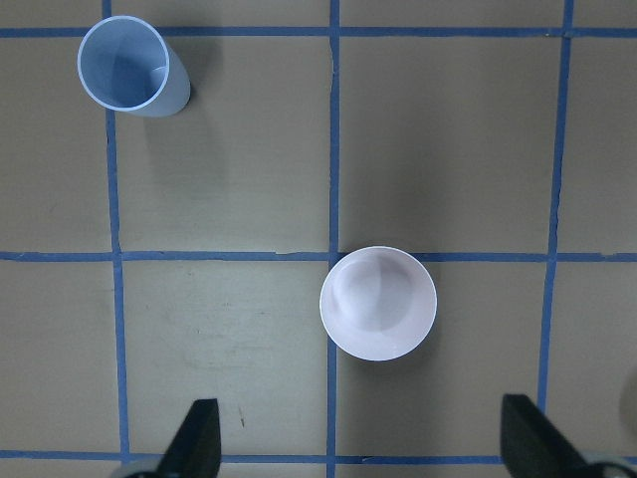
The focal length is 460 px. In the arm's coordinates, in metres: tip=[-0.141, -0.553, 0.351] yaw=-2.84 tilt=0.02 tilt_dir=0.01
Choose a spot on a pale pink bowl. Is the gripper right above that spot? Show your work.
Pale pink bowl: pixel (379, 303)
Where the gripper would land: (337, 263)
Offset right in the image: about 0.047 m
Offset up in the image: about -0.048 m
Image right, in the arm's axes = (cos(yaw), sin(yaw)) = (cos(-2.84), sin(-2.84)) = (-0.955, -0.297)
Image up, in the arm's axes = (-sin(yaw), cos(yaw)) = (0.297, -0.955)
Move = offset right * image right + offset up * image up = 0.047 * (-0.955, -0.297) + (-0.048) * (0.297, -0.955) = (-0.059, 0.032) m
Goal = tip + move = (-0.141, -0.553) + (-0.059, 0.032) = (-0.200, -0.521) m
Distance to move = sqrt((-0.059)^2 + 0.032^2) = 0.067 m
Lined up (within 0.02 m)? 0.067 >= 0.02, so no
